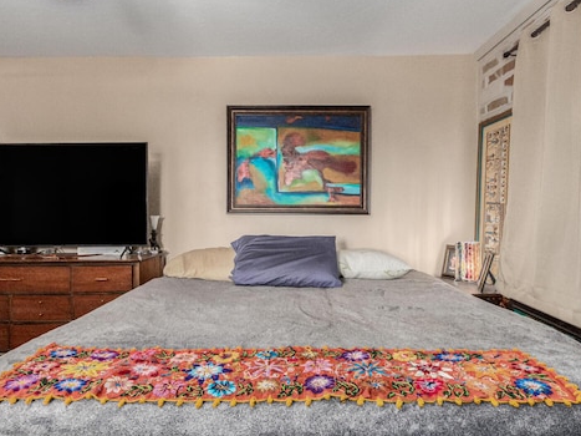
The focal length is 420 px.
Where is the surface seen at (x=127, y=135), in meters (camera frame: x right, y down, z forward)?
(-1.31, -0.67, 3.36)

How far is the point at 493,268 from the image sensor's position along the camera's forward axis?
2839 millimetres

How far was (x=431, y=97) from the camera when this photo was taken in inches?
128

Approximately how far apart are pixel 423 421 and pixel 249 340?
2.41 ft

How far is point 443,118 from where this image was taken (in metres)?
3.25

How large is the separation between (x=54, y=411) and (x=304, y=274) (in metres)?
1.67

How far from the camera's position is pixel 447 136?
10.7 feet

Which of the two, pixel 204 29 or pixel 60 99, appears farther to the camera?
pixel 60 99

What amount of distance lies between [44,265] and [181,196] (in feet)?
3.48

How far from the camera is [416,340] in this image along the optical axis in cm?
157

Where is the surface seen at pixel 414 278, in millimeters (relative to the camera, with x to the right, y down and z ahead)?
(832, 401, 2776)

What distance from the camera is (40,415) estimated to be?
1.04 meters

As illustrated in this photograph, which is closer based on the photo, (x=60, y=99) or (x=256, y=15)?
(x=256, y=15)

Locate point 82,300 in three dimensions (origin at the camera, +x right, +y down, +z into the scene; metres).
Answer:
(-1.40, 0.55, 2.83)

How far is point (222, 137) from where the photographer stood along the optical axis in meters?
3.31

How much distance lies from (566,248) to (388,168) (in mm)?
1524

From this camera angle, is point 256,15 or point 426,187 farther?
point 426,187

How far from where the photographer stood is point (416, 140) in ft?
10.7

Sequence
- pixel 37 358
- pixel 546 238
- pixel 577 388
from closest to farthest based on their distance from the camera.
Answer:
pixel 577 388 < pixel 37 358 < pixel 546 238

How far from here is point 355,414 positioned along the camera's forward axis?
1037 millimetres

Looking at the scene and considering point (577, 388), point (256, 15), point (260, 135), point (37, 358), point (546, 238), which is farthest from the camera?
point (260, 135)

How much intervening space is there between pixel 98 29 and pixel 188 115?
84cm

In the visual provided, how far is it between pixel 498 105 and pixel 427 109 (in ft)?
1.74
